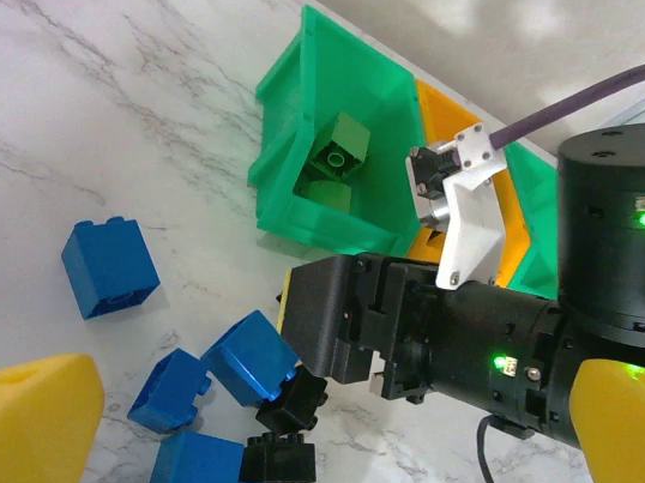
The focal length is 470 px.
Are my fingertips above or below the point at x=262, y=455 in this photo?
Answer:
above
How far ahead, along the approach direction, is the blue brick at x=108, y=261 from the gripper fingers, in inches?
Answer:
4.9 in
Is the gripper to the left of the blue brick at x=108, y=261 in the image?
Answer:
no
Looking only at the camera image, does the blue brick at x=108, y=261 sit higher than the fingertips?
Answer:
yes
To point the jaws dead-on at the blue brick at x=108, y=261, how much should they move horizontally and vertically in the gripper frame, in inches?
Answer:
4.5 in left, 2.0 in down
